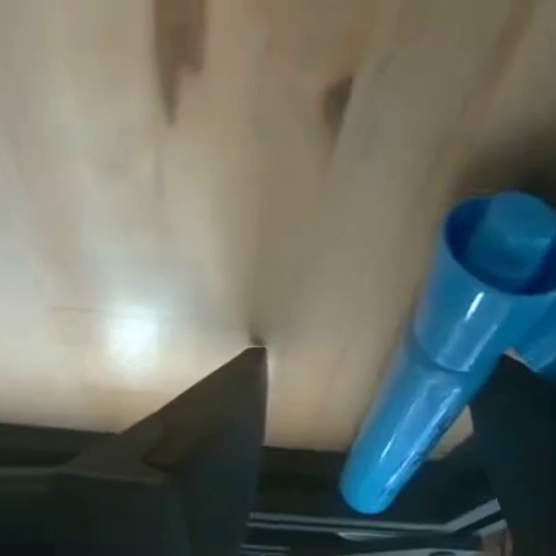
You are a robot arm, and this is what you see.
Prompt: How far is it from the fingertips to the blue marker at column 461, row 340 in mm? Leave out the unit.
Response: 35

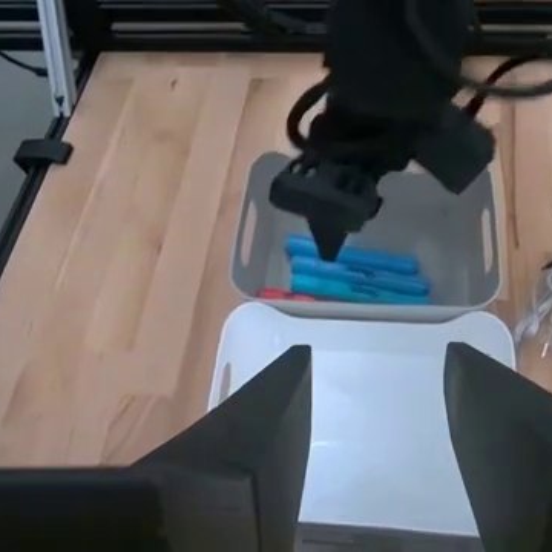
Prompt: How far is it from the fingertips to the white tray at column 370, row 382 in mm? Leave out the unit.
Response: 294

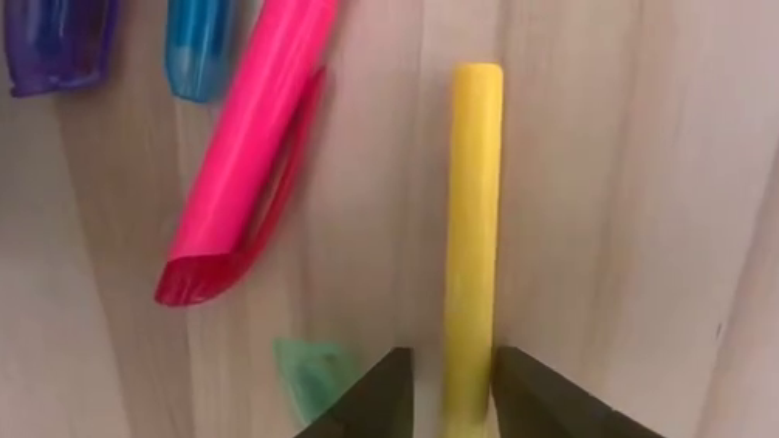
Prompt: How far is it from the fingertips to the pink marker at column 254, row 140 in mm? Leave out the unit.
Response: 62

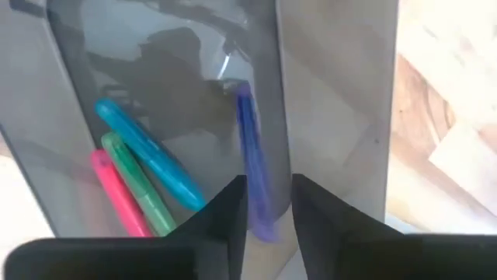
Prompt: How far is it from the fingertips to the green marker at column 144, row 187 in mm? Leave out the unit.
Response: 87

